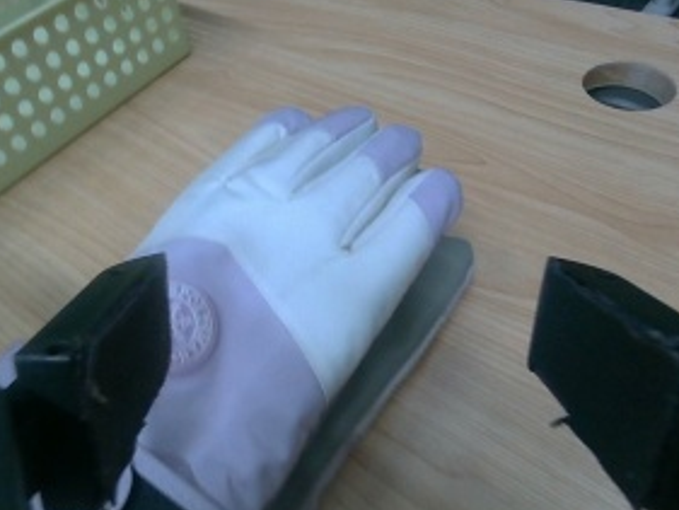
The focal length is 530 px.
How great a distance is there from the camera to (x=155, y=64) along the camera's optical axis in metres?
0.367

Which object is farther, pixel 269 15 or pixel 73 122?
pixel 269 15

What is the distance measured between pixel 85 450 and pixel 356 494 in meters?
0.145

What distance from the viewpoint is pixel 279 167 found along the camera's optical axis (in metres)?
0.198

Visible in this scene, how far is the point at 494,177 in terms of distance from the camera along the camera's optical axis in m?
0.289

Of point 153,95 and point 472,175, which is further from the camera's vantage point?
point 153,95

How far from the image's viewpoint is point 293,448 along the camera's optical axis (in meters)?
0.146

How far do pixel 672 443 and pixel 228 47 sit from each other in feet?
1.290

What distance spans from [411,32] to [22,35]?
0.834 feet

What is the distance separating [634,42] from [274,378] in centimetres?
34.1

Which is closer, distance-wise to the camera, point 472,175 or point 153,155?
point 472,175

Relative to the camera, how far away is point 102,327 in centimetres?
6.9

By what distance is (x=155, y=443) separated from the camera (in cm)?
14.2

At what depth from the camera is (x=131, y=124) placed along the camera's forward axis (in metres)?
0.344

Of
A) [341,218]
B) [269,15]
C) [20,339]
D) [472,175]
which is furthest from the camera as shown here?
[269,15]

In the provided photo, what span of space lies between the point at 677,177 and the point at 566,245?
0.077 metres

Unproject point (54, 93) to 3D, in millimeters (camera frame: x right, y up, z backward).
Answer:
(-174, 99, -308)

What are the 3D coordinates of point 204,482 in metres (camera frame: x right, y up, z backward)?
(-0.036, -0.060, -0.136)

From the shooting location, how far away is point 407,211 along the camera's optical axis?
18.8cm

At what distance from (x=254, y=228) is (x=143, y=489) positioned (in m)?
0.087

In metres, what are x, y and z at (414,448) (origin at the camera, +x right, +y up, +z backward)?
(0.028, -0.074, -0.201)

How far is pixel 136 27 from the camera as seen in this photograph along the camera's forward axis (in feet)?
1.116

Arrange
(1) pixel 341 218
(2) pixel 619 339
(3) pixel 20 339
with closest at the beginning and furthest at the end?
(2) pixel 619 339 < (1) pixel 341 218 < (3) pixel 20 339
